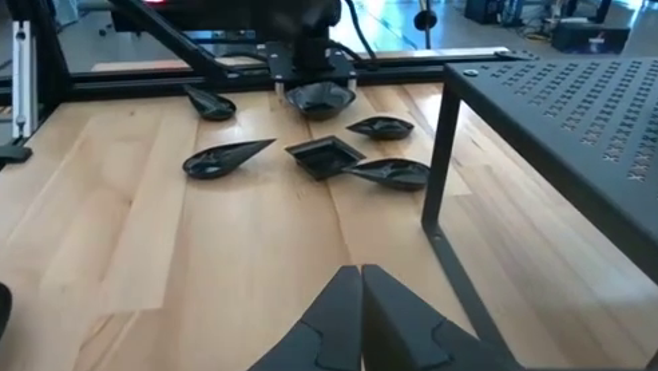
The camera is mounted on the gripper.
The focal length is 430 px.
The image puts pixel (589, 271) at a depth of 0.328 metres.
The distance from pixel (594, 326) to pixel (621, 328) is 0.017 metres.
In the depth comparison of pixel (534, 314) and pixel (590, 98), the closer one is pixel (590, 98).
The estimated depth of pixel (594, 326) from the camera is 0.283 metres.
The segment joining pixel (590, 98) and pixel (589, 271) has a length of 0.147 metres.
Pixel (161, 193) appears at a camera distance of 0.409 metres.
Pixel (621, 328) sits 0.281 metres from the camera.
